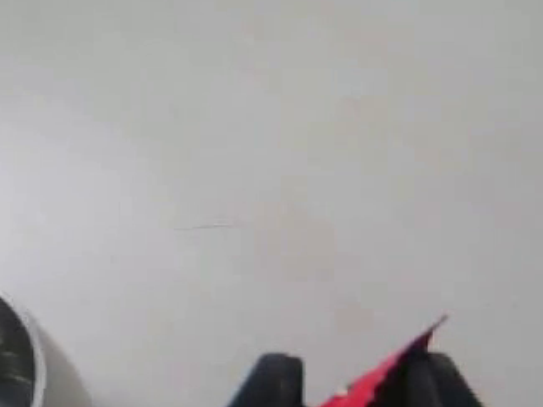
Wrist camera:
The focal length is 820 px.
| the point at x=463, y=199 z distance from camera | 34 cm |
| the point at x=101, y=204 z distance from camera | 34 cm |
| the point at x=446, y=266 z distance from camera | 32 cm |
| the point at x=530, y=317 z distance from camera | 31 cm |
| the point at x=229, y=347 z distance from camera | 30 cm |
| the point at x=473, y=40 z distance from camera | 39 cm |
